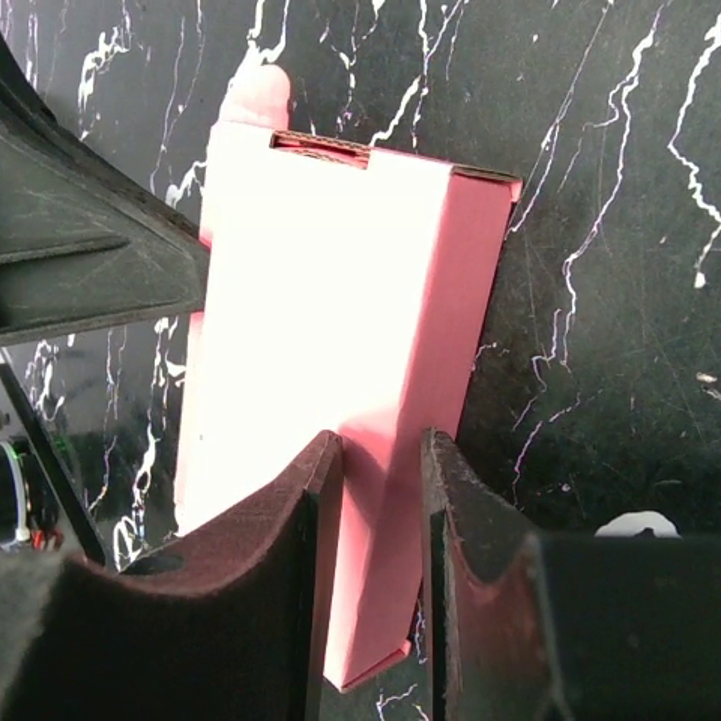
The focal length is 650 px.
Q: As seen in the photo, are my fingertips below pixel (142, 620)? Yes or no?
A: no
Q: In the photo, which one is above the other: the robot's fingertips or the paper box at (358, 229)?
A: the paper box at (358, 229)
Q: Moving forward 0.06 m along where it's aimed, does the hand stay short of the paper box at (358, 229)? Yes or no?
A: no
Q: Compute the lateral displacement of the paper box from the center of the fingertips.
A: left 0.004 m
